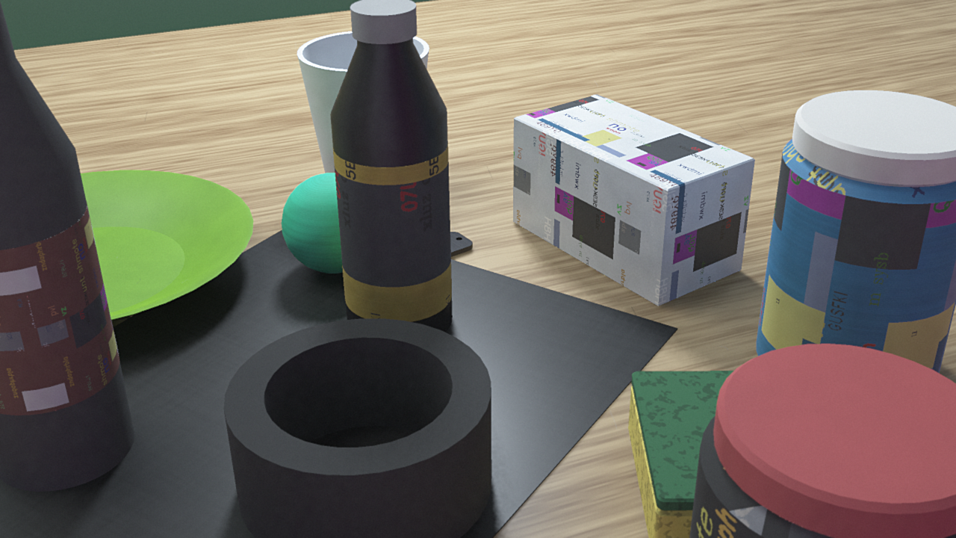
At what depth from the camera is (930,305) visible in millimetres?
469

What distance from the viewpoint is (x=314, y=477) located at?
39.1 centimetres

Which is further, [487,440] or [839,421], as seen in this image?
[487,440]

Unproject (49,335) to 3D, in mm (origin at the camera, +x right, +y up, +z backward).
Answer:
(-168, -26, -423)

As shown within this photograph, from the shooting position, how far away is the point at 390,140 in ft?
1.62

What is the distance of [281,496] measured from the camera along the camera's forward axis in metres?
0.40

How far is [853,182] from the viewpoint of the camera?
0.45 meters

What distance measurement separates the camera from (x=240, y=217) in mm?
633

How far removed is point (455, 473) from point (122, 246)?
31.9 centimetres

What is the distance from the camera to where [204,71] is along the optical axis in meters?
0.93

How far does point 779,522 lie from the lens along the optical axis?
305 millimetres

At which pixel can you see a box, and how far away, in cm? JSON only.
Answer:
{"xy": [632, 196], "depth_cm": 57.2}

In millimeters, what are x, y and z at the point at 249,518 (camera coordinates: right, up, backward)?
(-91, -99, -427)

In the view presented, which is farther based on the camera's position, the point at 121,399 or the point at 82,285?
the point at 121,399

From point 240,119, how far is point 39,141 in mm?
439

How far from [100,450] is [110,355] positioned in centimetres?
4.2

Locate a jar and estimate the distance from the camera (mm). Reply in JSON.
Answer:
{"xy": [865, 228], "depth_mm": 450}

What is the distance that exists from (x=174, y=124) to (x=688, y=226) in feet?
1.43

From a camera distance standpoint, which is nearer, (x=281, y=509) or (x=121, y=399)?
(x=281, y=509)
